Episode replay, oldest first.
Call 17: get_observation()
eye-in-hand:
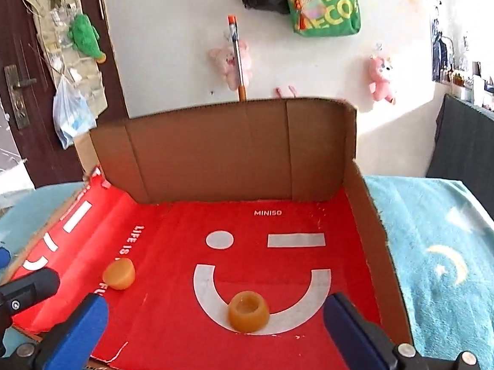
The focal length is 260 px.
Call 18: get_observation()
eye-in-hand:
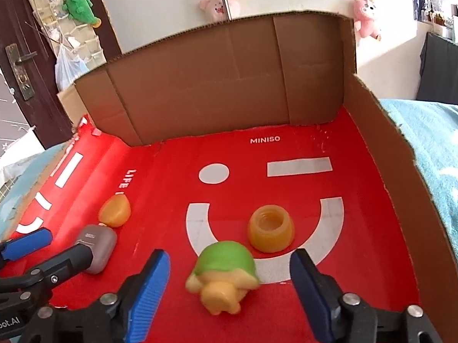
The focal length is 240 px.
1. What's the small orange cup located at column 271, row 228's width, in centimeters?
approximately 3 cm
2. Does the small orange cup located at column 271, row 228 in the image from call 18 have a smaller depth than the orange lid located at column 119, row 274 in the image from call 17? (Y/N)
Y
